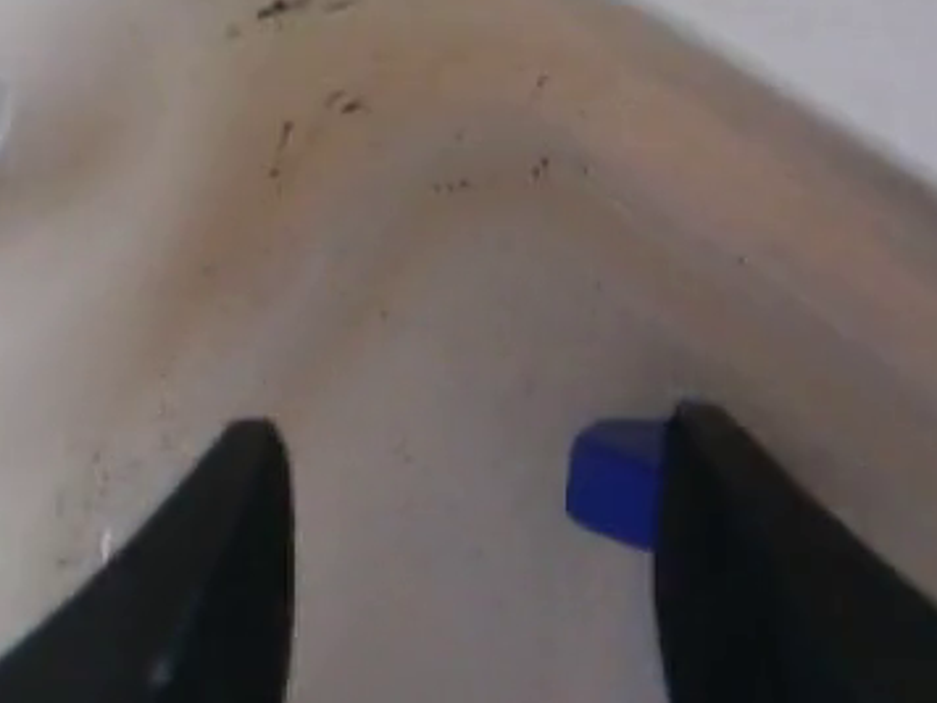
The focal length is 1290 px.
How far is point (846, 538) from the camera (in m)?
0.093
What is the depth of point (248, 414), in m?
0.253
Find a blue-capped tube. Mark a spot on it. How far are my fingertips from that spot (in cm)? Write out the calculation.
Where the fingertips would meet: pixel (486, 524), depth: about 12.0 cm
Blue-capped tube: pixel (614, 485), depth: about 22.9 cm
Forward = object depth - fingertip depth = 22.9 - 12.0 = 10.9 cm
Right of the fingertips: about 2.4 cm
Down from the fingertips: about 2.4 cm
Total distance = sqrt(forward^2 + right^2 + down^2) = sqrt(10.9^2 + 2.4^2 + 2.4^2) = 11.4 cm
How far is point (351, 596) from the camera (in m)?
0.245
